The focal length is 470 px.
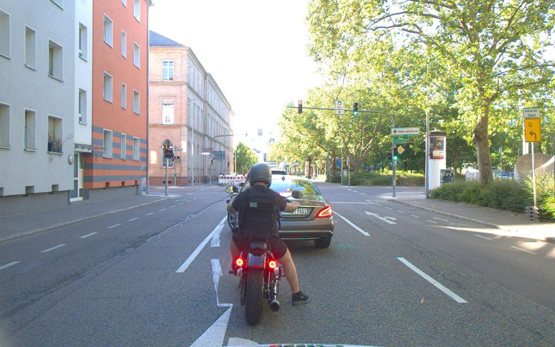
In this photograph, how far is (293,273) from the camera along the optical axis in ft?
17.5

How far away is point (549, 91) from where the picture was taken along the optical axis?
23.2 metres

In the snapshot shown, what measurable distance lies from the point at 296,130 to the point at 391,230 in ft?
211

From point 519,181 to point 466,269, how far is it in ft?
38.6

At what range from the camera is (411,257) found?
8687 mm

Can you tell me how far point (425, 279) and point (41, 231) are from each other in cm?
1005

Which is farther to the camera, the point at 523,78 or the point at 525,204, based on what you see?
the point at 523,78

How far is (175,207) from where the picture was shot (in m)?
20.5

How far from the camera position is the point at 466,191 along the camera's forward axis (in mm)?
21386

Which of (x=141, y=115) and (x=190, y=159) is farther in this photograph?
(x=190, y=159)

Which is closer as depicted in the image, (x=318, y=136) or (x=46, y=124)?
(x=46, y=124)

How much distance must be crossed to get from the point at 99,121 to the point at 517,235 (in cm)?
1866

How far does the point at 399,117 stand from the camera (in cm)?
5012

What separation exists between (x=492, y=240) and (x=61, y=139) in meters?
16.0

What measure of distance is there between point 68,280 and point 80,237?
14.9 ft

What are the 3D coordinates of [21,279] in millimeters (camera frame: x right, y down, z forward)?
(-3868, 1536, 6922)

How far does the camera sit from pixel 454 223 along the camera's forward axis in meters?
15.1

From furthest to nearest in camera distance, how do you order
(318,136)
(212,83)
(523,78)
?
1. (318,136)
2. (212,83)
3. (523,78)

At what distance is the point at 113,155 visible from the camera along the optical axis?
2459 centimetres

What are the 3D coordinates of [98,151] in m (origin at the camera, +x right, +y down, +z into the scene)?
(-8.81, -0.90, 22.38)

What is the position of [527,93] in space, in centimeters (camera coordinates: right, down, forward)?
(1215, -366, 2311)

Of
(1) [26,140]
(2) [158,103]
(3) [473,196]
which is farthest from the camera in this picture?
(2) [158,103]

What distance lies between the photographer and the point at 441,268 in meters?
7.70
